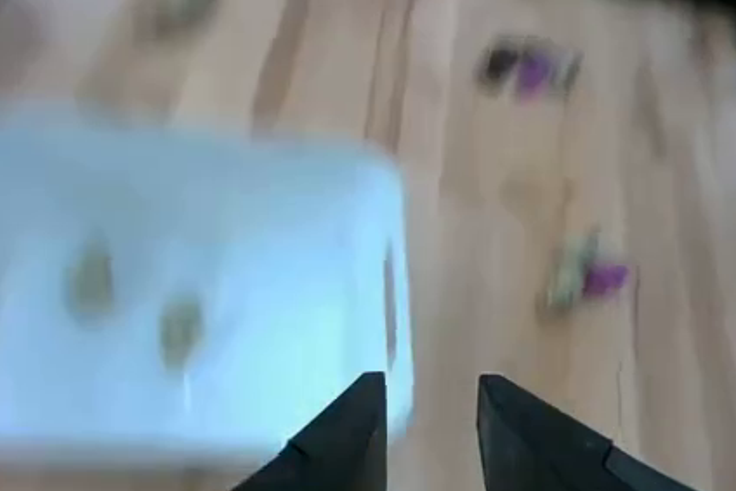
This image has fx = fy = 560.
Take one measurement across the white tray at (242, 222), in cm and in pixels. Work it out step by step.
Physical span ≈ 15.2 cm
Edges: (120, 461), (129, 127)
Apparent span = √((129 - 120)² + (461 - 127)²) = 334 px
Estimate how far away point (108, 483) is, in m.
0.253
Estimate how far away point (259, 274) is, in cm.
31.0
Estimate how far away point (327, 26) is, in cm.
41.2
